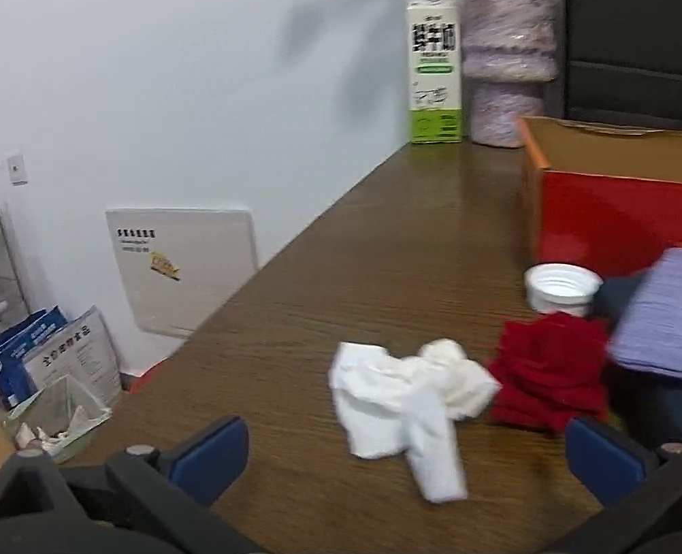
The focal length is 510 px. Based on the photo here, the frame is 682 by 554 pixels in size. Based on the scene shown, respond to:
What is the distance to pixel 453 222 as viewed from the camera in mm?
403

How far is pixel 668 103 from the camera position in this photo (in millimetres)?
526

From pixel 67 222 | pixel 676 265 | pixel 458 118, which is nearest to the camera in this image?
pixel 676 265

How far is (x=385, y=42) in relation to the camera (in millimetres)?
788

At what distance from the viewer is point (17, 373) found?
128.8 cm

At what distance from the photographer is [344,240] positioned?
38.8 cm

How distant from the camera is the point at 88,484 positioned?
8.7 centimetres

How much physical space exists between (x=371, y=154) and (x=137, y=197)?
673mm

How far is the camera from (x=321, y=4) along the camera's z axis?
2.650 feet

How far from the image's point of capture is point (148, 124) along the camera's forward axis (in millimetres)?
1110

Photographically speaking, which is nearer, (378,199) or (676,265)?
(676,265)

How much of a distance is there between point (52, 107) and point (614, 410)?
1551 millimetres

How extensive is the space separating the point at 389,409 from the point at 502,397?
0.154 ft

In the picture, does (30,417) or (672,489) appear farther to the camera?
(30,417)

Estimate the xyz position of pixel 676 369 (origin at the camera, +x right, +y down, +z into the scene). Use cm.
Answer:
(11.9, 3.3, 15.2)

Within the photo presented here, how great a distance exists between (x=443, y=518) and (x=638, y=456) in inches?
3.38

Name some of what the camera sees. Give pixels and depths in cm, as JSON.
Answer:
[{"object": "red rose", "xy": [548, 376], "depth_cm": 18.6}, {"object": "bench", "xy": [344, 274], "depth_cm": 33.4}, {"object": "crumpled white tissue", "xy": [412, 399], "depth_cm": 18.6}]

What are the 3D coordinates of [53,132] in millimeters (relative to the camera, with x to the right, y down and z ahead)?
(-870, -429, 1303)
